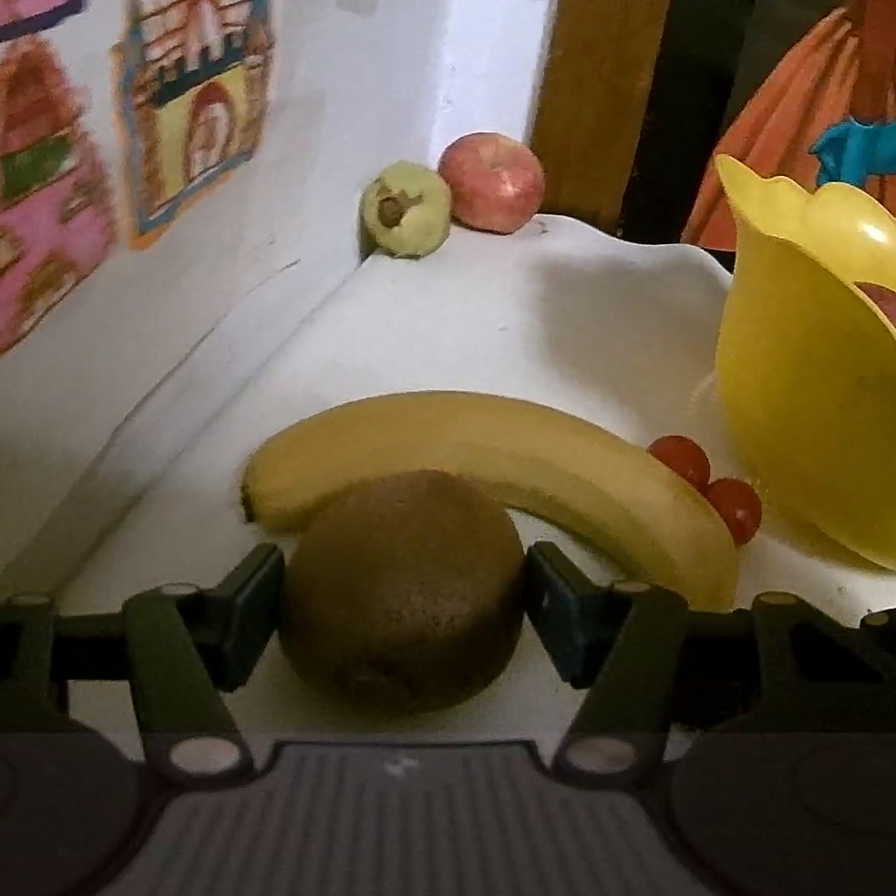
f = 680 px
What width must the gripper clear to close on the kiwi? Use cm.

approximately 5.0 centimetres

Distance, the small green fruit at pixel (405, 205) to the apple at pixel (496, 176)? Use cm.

approximately 8.1 centimetres

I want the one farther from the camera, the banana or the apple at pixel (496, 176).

the apple

